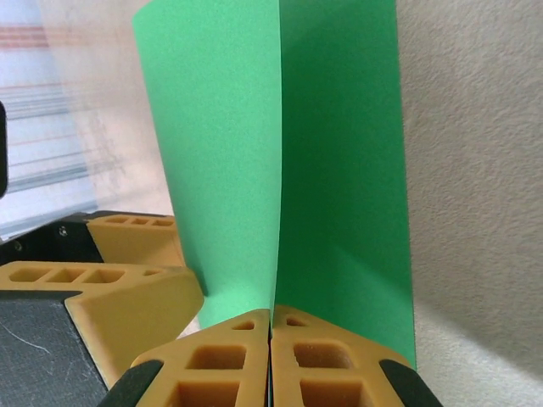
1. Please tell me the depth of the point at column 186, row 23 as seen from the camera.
Looks like 10.0cm.
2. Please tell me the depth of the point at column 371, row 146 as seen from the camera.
Looks like 8.5cm.
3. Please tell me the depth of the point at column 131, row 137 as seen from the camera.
Looks like 27.7cm.
